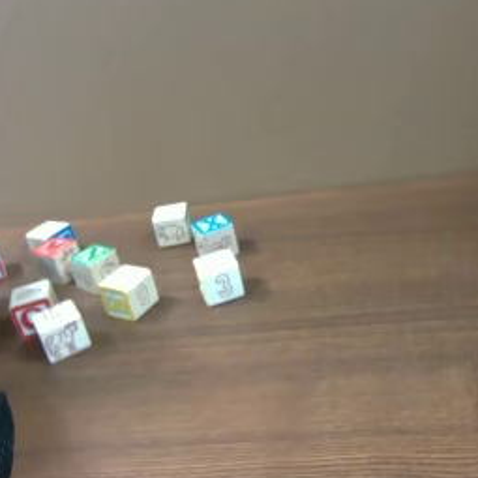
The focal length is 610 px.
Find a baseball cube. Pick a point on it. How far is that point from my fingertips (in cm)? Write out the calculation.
Where the fingertips would meet: at (304, 430), depth ≈ 9.5 cm
Baseball cube: at (130, 285), depth ≈ 46.2 cm
Forward = object depth - fingertip depth = 46.2 - 9.5 = 36.7 cm
Right of the fingertips ≈ -13.3 cm
Down from the fingertips ≈ 2.5 cm
Total distance = √(forward² + right² + down²) = √(36.7² + (-13.3)² + 2.5²) = 39.1 cm
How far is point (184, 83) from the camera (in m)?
0.602
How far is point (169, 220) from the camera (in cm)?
55.7
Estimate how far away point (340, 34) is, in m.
0.577
